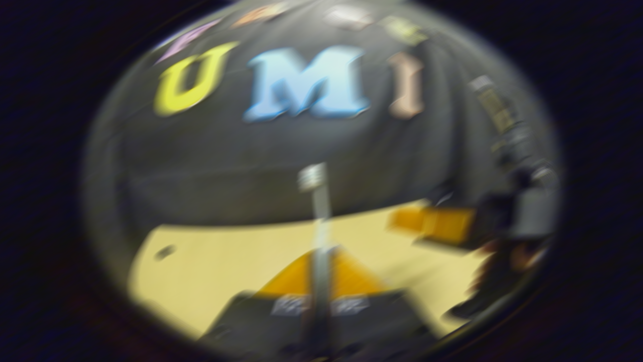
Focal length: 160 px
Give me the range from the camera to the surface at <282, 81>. 452mm
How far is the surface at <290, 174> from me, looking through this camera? 612mm
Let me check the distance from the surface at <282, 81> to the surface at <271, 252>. 657mm
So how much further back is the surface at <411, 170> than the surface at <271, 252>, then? 324mm
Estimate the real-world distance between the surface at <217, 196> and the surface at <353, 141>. 617mm
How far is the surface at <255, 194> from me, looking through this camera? 609mm
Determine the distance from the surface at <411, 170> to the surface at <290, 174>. 630mm
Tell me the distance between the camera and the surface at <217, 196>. 567mm
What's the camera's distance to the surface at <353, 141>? 619mm
